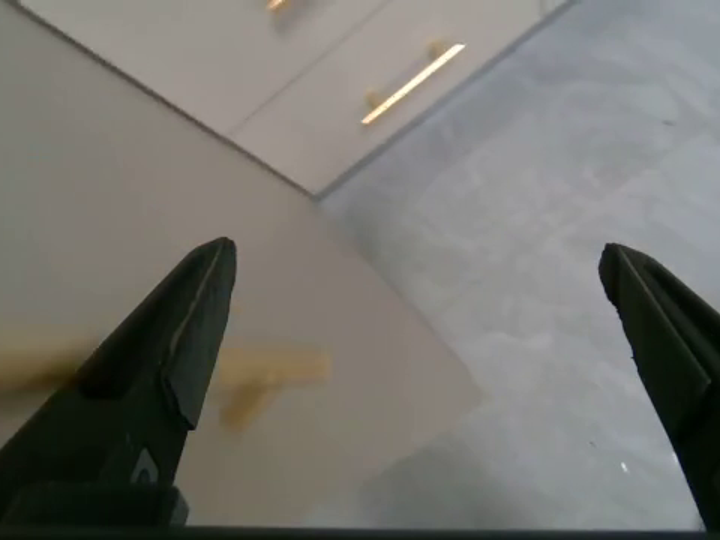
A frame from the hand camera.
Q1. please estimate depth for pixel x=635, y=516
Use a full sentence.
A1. From the viewpoint of this photo, pixel x=635, y=516 is 23.9 in away.

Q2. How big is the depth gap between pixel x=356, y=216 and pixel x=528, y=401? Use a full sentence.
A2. Pixel x=356, y=216 is farther from the camera than pixel x=528, y=401 by 6.0 in.

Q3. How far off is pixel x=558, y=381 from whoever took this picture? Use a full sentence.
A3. Looking through the camera, pixel x=558, y=381 is about 26.8 in away.

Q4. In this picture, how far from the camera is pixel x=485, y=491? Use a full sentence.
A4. In this image, the depth of pixel x=485, y=491 is roughly 27.0 in.

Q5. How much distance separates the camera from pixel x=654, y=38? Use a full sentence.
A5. Looking through the camera, pixel x=654, y=38 is about 29.1 in away.

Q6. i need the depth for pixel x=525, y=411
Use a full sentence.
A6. Pixel x=525, y=411 has a depth from the camera of 27.1 in.

